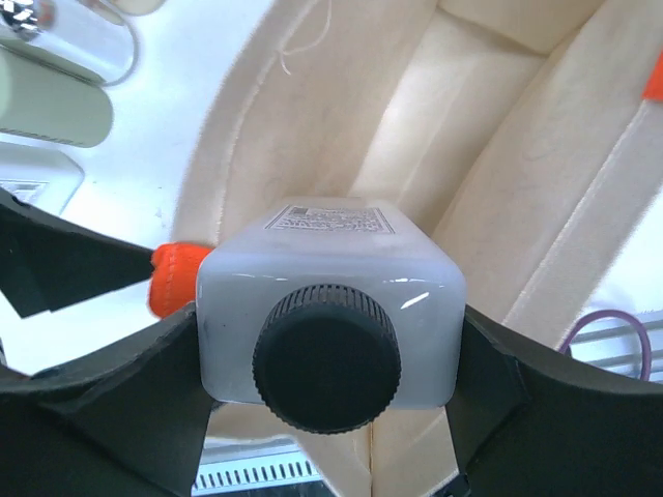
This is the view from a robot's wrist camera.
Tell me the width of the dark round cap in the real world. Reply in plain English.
The dark round cap is roughly 3.2 cm across.
